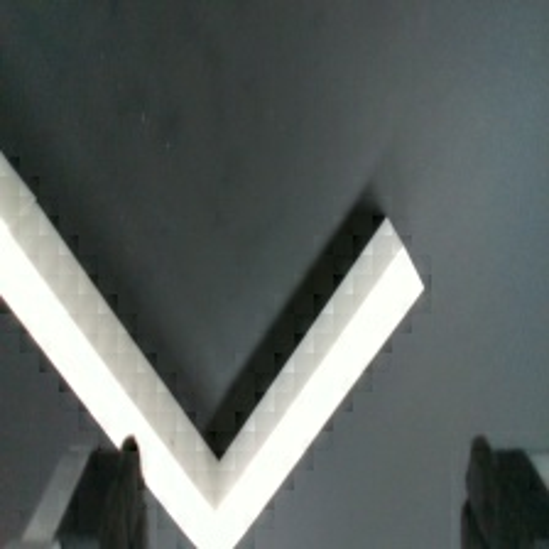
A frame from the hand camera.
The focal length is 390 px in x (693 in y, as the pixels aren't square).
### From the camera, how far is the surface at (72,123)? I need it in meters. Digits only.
0.219

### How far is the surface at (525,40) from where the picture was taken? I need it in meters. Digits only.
0.227

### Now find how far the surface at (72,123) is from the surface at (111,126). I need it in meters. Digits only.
0.021

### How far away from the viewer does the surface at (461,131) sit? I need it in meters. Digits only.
0.237

